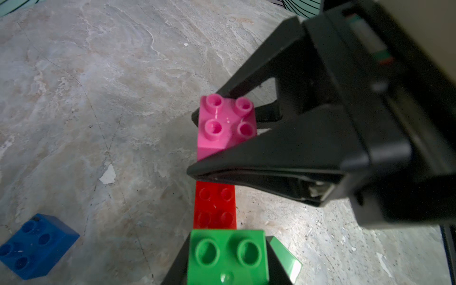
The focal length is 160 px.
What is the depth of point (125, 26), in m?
0.292
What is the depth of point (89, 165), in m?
0.174
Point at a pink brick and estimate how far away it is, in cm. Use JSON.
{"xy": [225, 123], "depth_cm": 8.4}
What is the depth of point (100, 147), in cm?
18.5
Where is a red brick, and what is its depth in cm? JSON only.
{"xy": [215, 207], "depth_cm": 10.5}
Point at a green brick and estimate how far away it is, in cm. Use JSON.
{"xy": [227, 254], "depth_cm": 6.3}
